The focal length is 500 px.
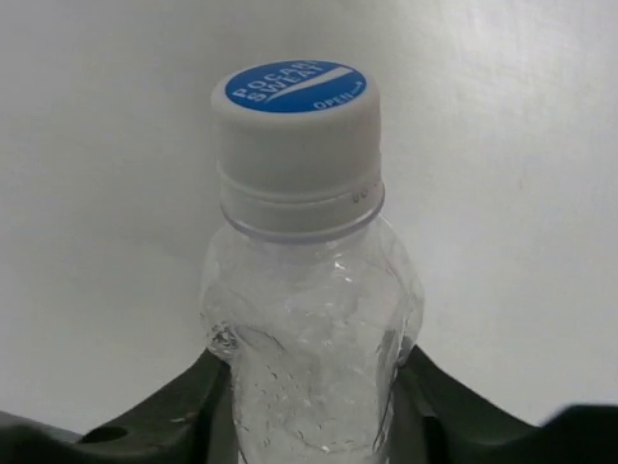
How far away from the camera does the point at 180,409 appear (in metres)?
0.084

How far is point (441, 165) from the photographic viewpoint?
20.4 cm

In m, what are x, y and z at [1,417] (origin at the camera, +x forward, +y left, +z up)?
(0.291, 0.181, -0.109)

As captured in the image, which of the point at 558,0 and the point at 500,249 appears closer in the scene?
the point at 558,0

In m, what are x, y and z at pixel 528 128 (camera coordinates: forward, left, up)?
(0.194, -0.085, 0.040)

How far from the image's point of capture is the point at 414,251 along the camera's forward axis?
0.730 ft

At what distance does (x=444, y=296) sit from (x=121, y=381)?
0.178 m

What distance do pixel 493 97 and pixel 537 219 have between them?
0.190ft

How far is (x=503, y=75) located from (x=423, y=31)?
3.5 centimetres

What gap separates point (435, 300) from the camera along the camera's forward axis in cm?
23.5

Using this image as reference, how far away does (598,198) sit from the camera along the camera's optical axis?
206mm

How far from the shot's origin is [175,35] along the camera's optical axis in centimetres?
18.7

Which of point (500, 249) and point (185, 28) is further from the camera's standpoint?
point (500, 249)

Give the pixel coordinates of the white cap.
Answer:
[297, 108]

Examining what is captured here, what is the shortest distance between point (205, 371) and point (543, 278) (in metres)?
0.175

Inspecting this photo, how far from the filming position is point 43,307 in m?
0.250

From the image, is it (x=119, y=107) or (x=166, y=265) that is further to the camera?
(x=166, y=265)

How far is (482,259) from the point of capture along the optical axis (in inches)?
8.76
